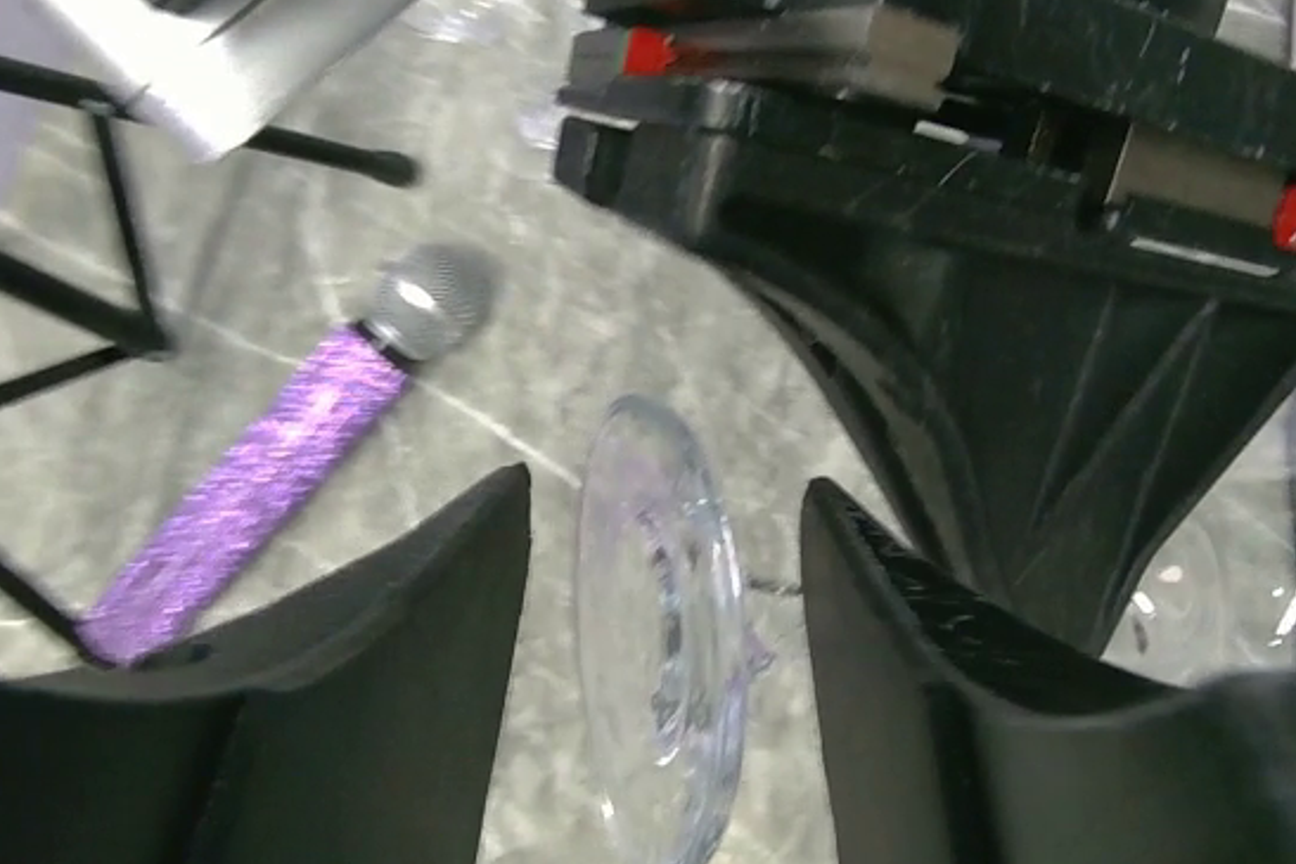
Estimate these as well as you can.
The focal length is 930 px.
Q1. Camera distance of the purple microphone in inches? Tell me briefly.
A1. 16.9 inches from the camera.

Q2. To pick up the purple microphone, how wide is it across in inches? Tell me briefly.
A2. Looks like 1.6 inches.

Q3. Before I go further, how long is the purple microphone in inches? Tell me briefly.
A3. Estimated 9.9 inches.

